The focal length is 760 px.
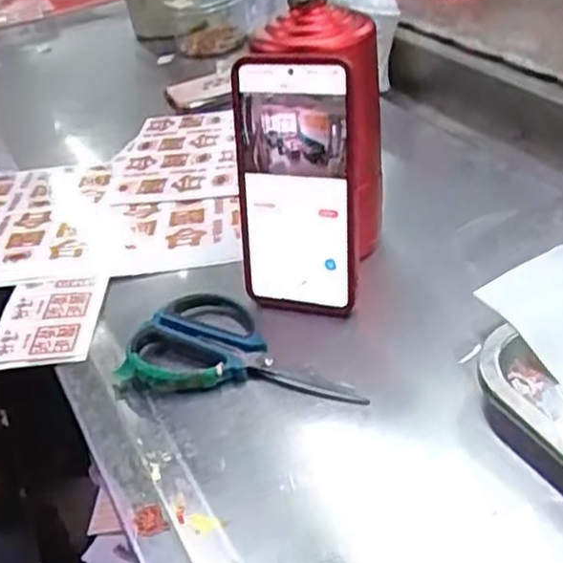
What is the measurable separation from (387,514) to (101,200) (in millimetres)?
454

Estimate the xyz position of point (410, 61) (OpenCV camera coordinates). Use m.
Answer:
(0.149, -0.254, 0.879)

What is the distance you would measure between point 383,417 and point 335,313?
0.330 feet

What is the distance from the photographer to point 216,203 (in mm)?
698

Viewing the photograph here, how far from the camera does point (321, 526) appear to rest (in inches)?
15.11

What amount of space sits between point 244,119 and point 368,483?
249 millimetres

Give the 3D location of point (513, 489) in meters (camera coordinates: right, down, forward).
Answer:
(0.120, 0.108, 0.387)

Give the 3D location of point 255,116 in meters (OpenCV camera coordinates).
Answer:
(-0.017, -0.109, 0.500)

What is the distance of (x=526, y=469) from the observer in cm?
39.7

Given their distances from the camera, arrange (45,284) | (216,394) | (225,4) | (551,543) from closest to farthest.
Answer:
(551,543) → (216,394) → (45,284) → (225,4)

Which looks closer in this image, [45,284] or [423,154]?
[45,284]

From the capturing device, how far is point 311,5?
0.516 m

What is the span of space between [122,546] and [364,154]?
0.437m

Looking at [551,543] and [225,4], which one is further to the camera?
[225,4]

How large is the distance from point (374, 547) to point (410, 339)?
158 millimetres

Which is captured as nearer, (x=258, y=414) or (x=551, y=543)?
(x=551, y=543)

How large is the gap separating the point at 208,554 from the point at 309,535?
0.169 feet

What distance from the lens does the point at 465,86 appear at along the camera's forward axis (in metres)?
0.839

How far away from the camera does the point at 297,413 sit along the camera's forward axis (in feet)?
1.474

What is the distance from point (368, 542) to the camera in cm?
37.3

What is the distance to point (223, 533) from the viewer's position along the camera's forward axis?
38.9 centimetres

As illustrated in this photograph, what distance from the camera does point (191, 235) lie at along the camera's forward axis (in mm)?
652

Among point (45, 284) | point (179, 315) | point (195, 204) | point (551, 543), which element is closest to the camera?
point (551, 543)
